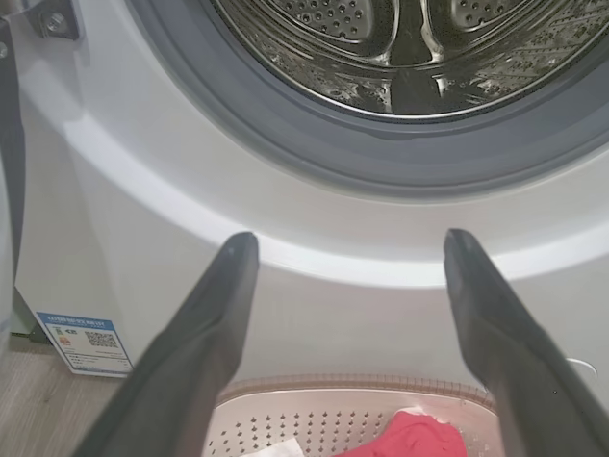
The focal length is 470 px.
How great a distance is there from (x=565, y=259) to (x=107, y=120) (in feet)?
1.110

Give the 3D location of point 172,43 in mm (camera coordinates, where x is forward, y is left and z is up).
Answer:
(274, 74, 105)

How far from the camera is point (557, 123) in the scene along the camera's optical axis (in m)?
0.289

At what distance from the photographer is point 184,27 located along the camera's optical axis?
10.49 inches

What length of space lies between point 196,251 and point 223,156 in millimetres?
83

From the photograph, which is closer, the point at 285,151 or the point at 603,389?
the point at 285,151

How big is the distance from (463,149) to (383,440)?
260 mm

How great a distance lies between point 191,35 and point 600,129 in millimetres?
254

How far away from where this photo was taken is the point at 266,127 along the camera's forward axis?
0.306 m

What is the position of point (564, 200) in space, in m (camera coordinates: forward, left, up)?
(0.320, -0.188, 0.020)

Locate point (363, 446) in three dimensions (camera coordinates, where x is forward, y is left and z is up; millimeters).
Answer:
(412, -52, -193)

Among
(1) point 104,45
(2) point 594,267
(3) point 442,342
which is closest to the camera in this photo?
(1) point 104,45

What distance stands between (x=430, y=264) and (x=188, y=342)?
1.044ft

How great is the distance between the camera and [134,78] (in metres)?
0.294

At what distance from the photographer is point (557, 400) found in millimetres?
58

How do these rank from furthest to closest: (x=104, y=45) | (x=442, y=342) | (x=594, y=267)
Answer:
(x=442, y=342)
(x=594, y=267)
(x=104, y=45)

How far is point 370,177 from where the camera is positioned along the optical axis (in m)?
0.327

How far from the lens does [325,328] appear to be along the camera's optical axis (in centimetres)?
43.0

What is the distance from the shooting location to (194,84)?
0.954ft

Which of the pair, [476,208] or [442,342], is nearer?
[476,208]

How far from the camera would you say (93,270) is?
405 mm

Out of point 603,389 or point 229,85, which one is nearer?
point 229,85

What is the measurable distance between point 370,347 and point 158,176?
24.4cm
